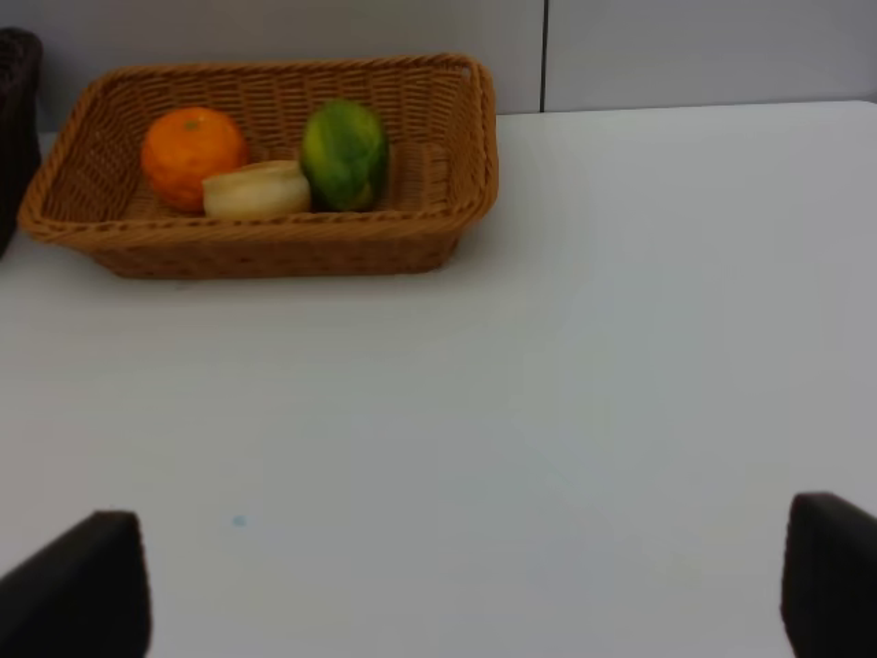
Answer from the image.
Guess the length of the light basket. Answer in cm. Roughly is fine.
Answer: It measures roughly 30 centimetres.
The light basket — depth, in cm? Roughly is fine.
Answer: I'd say 53 centimetres.
